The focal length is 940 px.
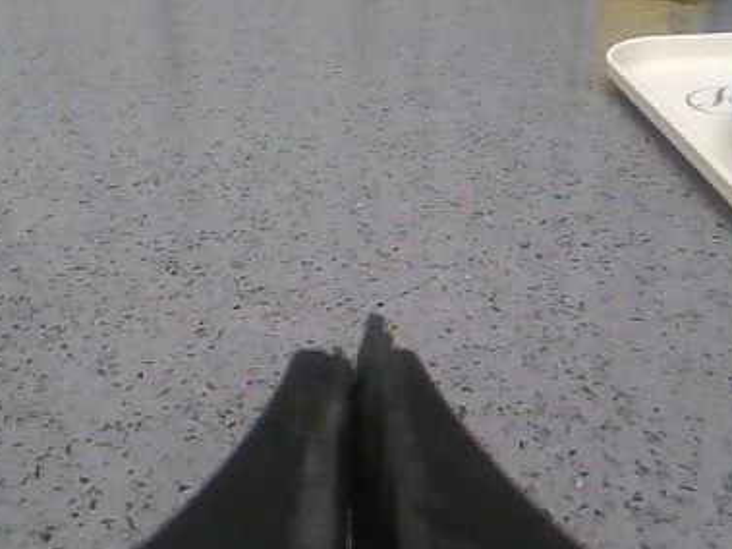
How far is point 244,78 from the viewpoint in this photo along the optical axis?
43.9 centimetres

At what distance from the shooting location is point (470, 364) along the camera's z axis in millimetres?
249

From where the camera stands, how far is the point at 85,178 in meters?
0.344

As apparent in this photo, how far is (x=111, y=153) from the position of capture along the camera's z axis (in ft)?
1.195

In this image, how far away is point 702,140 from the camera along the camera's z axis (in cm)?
37.1

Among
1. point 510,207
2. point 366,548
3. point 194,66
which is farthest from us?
point 194,66

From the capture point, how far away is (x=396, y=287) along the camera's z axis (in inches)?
11.06

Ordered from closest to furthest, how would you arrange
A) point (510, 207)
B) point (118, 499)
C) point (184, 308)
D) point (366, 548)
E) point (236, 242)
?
point (366, 548)
point (118, 499)
point (184, 308)
point (236, 242)
point (510, 207)

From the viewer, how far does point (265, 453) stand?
9.0 cm

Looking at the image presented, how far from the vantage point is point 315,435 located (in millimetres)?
93

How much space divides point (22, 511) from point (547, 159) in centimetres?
23.0

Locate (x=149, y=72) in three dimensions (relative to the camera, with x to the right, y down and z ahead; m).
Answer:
(-0.104, -0.097, 0.447)

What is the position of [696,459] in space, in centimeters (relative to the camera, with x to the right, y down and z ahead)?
(7.4, 4.1, 21.9)

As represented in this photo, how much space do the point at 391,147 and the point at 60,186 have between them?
12.5cm

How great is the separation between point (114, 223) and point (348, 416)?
0.228 m

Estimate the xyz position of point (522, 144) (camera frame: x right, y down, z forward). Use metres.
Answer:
(0.062, -0.052, 0.373)

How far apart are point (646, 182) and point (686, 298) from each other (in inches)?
3.14

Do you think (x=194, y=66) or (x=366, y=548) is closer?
(x=366, y=548)

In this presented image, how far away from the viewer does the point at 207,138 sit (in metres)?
0.378

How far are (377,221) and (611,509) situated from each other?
0.453 feet

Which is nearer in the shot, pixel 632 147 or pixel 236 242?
pixel 236 242

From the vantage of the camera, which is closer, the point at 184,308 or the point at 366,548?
the point at 366,548

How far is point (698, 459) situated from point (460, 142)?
7.31 inches
